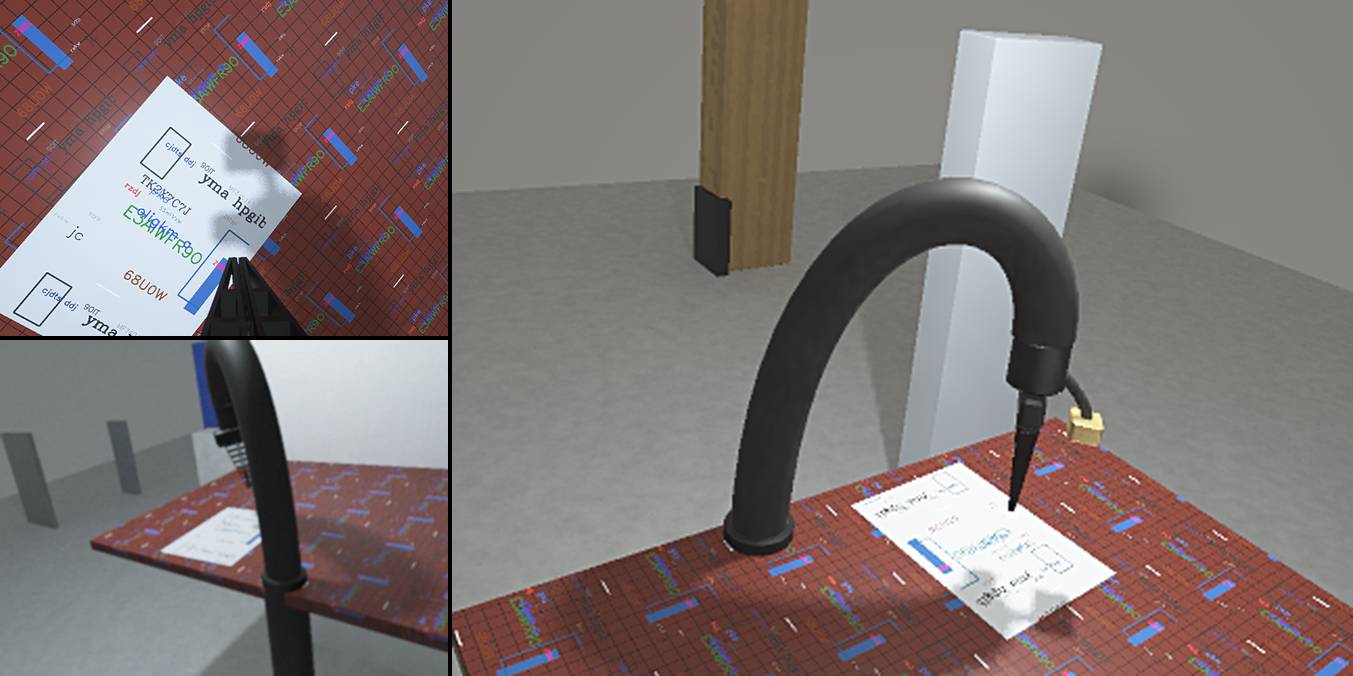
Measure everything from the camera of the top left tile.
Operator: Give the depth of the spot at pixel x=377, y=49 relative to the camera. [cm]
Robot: 23.2 centimeters
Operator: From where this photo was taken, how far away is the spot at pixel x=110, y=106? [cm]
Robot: 18.8 centimeters
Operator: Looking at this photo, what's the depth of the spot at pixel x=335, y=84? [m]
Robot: 0.225 meters
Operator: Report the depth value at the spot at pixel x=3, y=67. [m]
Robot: 0.171 meters
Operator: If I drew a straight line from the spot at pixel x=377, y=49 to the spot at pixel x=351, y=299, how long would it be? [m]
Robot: 0.336 meters
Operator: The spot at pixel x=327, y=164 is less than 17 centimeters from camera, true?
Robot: no
